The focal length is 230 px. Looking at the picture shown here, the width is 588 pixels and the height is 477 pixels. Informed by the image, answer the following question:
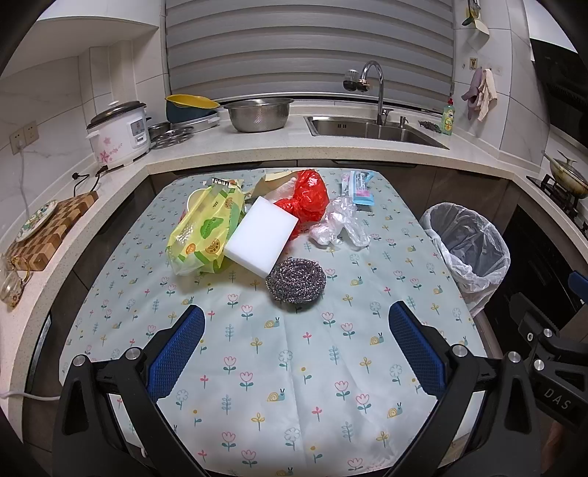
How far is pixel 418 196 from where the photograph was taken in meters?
0.739

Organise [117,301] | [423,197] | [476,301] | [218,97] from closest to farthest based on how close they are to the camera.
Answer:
1. [117,301]
2. [476,301]
3. [423,197]
4. [218,97]

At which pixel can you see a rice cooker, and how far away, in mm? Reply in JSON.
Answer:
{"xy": [119, 132], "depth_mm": 536}

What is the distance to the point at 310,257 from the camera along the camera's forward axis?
365mm

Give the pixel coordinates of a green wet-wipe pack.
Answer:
(205, 231)

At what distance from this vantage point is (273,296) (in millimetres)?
308

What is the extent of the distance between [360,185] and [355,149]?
0.223 m

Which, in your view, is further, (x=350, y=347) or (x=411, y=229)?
(x=411, y=229)

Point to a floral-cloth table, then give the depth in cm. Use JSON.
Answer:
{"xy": [294, 367], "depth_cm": 22.8}

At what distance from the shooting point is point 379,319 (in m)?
0.271

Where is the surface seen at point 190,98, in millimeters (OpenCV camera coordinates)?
(-532, -713, 905)

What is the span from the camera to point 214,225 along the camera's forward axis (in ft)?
1.058

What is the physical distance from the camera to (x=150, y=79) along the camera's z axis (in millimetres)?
815

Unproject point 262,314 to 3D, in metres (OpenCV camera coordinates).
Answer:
(-0.043, 0.101, 0.286)

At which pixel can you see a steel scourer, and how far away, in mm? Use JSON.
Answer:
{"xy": [296, 281], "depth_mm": 286}

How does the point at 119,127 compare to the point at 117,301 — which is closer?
the point at 117,301

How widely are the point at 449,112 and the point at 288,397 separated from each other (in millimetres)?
1375

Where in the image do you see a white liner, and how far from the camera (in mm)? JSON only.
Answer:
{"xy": [468, 250], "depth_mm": 498}

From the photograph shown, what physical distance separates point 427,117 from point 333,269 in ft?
4.185

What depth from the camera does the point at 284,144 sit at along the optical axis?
631 mm

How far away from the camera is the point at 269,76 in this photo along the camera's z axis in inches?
37.03

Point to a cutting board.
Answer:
[51, 228]

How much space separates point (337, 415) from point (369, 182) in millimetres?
534
